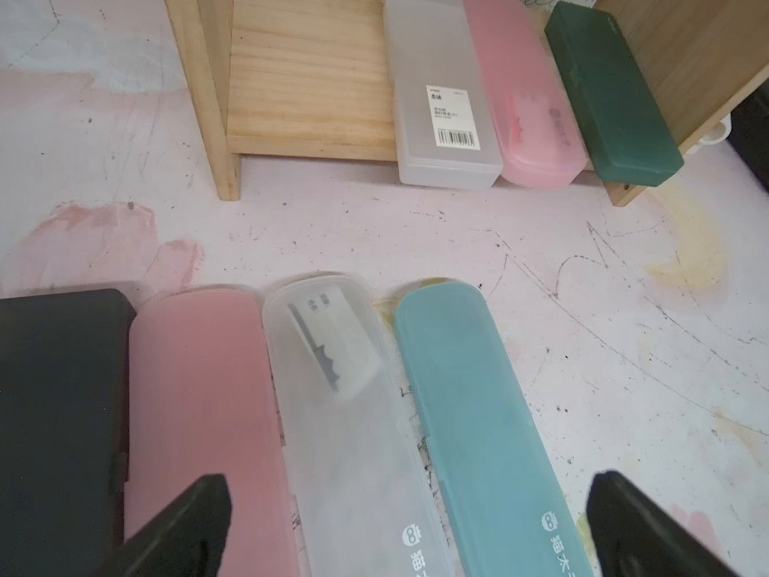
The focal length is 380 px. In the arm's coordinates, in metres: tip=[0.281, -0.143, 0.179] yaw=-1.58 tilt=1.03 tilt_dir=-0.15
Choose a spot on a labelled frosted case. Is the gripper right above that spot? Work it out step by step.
Labelled frosted case: at (372, 530)
Where the gripper would land: (350, 514)
Gap right in the picture ≈ 0.014 m
Gap up in the picture ≈ -0.008 m
Picture right, in the arm's axes = (cos(yaw), sin(yaw)) = (cos(-1.58), sin(-1.58)) = (-0.009, -1.000)
Picture up, in the arm's axes = (-sin(yaw), cos(yaw)) = (1.000, -0.009)
Move = gap right × picture right + gap up × picture up = 0.014 × (-0.009, -1.000) + (-0.008) × (1.000, -0.009) = (-0.008, -0.014) m
New position = tip + move = (0.281, -0.143) + (-0.008, -0.014) = (0.273, -0.157) m
Distance to move = √((-0.008)² + (-0.014)²) = 0.016 m
Lined up (within 0.02 m)? 0.016 < 0.02, so yes
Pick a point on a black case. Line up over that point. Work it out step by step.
Black case: at (27, 518)
Where the gripper would land: (350, 514)
Gap right in the picture ≈ -0.152 m
Gap up in the picture ≈ -0.003 m
Picture right, in the arm's axes = (cos(yaw), sin(yaw)) = (cos(-1.58), sin(-1.58)) = (-0.009, -1.000)
Picture up, in the arm's axes = (-sin(yaw), cos(yaw)) = (1.000, -0.009)
Move = gap right × picture right + gap up × picture up = -0.152 × (-0.009, -1.000) + (-0.003) × (1.000, -0.009) = (-0.002, 0.152) m
New position = tip + move = (0.281, -0.143) + (-0.002, 0.152) = (0.279, 0.009) m
Distance to move = √((-0.002)² + 0.152²) = 0.152 m
Already lined up (within 0.02 m)? 0.152 ≥ 0.02, so no
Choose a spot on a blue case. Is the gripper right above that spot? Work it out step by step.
Blue case: at (520, 549)
Where the gripper would land: (350, 514)
Gap right in the picture ≈ 0.105 m
Gap up in the picture ≈ -0.017 m
Picture right, in the arm's axes = (cos(yaw), sin(yaw)) = (cos(-1.58), sin(-1.58)) = (-0.009, -1.000)
Picture up, in the arm's axes = (-sin(yaw), cos(yaw)) = (1.000, -0.009)
Move = gap right × picture right + gap up × picture up = 0.105 × (-0.009, -1.000) + (-0.017) × (1.000, -0.009) = (-0.018, -0.105) m
New position = tip + move = (0.281, -0.143) + (-0.018, -0.105) = (0.263, -0.248) m
Distance to move = √((-0.018)² + (-0.105)²) = 0.107 m
Lined up (within 0.02 m)? 0.107 ≥ 0.02, so no
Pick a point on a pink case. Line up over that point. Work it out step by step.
Pink case: at (543, 152)
Where the gripper would land: (350, 514)
Gap right in the picture ≈ 0.121 m
Gap up in the picture ≈ 0.221 m
Picture right, in the arm's axes = (cos(yaw), sin(yaw)) = (cos(-1.58), sin(-1.58)) = (-0.009, -1.000)
Picture up, in the arm's axes = (-sin(yaw), cos(yaw)) = (1.000, -0.009)
Move = gap right × picture right + gap up × picture up = 0.121 × (-0.009, -1.000) + 0.221 × (1.000, -0.009) = (0.220, -0.123) m
New position = tip + move = (0.281, -0.143) + (0.220, -0.123) = (0.501, -0.266) m
Distance to move = √(0.220² + (-0.123)²) = 0.252 m
Already lined up (within 0.02 m)? 0.252 ≥ 0.02, so no
